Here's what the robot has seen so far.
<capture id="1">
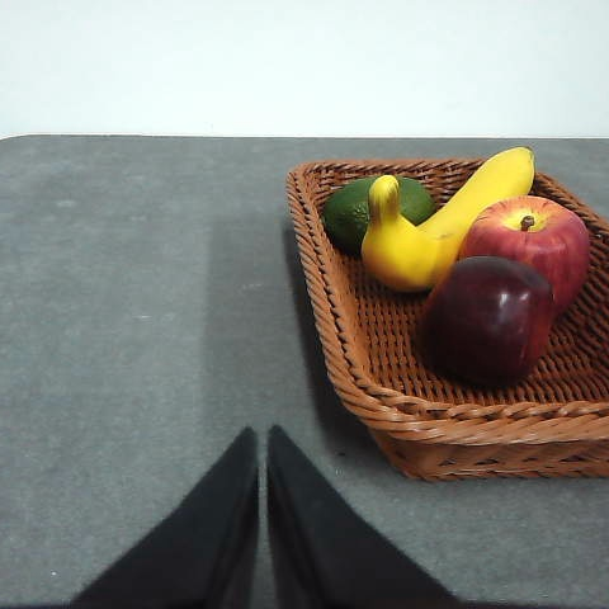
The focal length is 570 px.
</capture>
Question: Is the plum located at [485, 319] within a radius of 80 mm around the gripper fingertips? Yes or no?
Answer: no

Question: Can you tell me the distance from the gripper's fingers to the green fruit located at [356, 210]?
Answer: 299 mm

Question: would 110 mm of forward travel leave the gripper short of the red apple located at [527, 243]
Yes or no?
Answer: yes

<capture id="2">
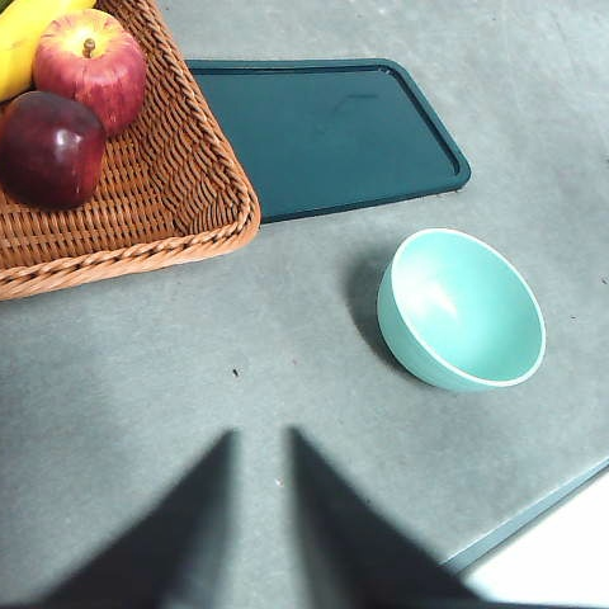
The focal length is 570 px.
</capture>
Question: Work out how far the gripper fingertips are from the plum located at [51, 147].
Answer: 256 mm

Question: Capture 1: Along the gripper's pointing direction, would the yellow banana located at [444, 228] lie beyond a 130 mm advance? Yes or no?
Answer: yes

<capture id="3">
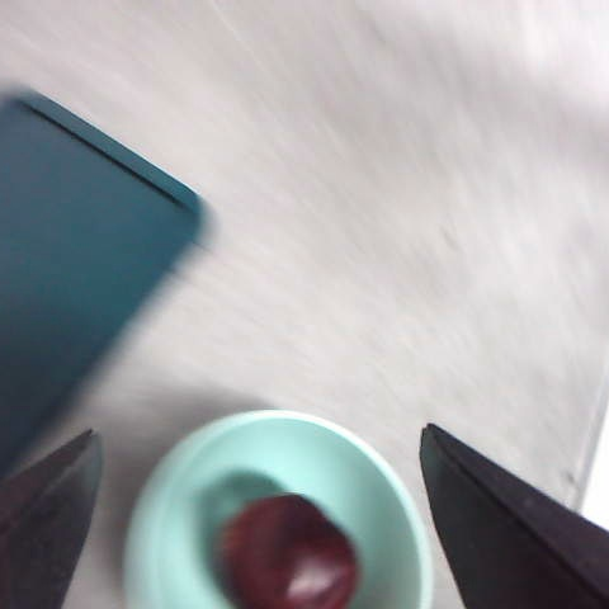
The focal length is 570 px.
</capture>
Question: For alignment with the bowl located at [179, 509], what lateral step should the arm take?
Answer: left: 42 mm

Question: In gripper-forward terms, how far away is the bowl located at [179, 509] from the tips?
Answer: 126 mm

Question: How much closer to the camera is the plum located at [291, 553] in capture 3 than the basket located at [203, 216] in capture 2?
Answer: 139 mm

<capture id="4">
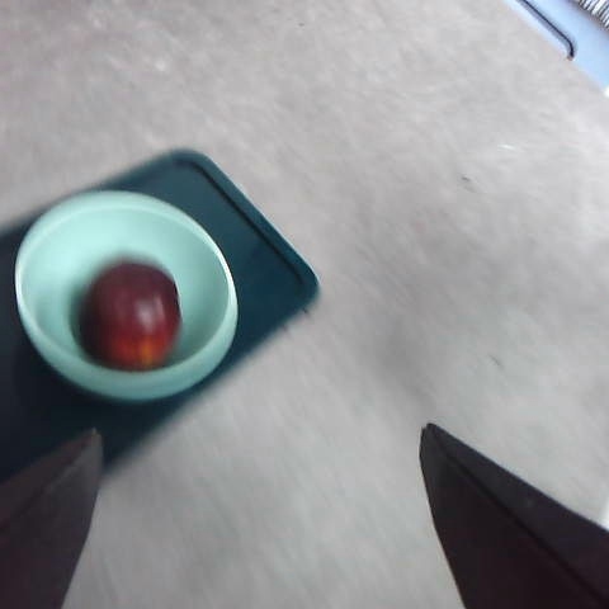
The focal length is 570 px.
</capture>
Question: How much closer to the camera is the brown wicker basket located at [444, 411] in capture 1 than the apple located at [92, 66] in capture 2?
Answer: 130 mm

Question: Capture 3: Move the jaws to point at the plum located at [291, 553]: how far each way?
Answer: right: 10 mm, down: 105 mm

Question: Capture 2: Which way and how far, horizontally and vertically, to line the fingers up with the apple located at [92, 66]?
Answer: left: 103 mm, up: 84 mm

